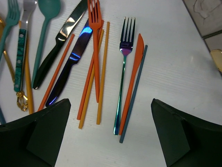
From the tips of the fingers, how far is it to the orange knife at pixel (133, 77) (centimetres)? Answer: 11.2
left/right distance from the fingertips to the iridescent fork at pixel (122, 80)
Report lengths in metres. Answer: right 0.022
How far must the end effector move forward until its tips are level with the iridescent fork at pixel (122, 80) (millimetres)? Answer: 86
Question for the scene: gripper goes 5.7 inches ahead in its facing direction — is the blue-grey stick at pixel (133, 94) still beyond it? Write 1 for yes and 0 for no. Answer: 0
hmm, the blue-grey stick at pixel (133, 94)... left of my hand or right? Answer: right
